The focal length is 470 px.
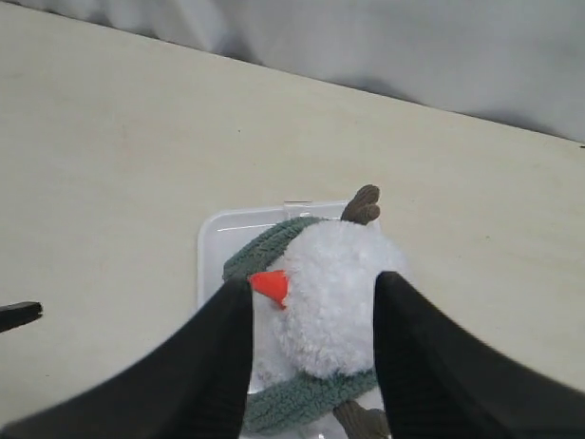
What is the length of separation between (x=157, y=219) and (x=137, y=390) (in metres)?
0.48

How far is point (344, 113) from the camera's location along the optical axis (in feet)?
1.97

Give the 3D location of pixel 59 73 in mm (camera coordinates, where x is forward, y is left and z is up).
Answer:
(627, 312, 196)

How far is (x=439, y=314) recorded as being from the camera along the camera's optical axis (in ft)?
0.31

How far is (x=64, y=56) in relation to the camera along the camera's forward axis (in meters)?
0.64

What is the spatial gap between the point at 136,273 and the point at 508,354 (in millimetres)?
381

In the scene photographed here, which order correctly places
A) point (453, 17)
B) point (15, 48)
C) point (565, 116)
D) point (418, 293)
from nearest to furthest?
point (418, 293) → point (453, 17) → point (565, 116) → point (15, 48)

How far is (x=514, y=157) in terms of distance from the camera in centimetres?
57.1

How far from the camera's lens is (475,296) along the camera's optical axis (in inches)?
19.23

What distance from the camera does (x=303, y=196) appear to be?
54.2 cm

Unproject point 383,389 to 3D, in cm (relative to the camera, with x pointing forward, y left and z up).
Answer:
(11.3, -2.1, -4.0)

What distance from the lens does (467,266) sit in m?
0.50

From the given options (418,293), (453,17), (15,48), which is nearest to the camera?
(418,293)

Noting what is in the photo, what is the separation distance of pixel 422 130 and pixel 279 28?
220 mm

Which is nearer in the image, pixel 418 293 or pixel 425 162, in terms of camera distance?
pixel 418 293

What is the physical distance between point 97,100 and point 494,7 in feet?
1.58

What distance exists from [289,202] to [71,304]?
9.77 inches

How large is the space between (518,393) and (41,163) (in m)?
0.60

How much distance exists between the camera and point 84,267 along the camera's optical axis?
498 mm

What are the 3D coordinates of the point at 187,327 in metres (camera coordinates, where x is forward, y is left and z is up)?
(0.091, 0.020, -0.021)

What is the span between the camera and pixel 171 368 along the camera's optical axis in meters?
0.07

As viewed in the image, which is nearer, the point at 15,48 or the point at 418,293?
the point at 418,293
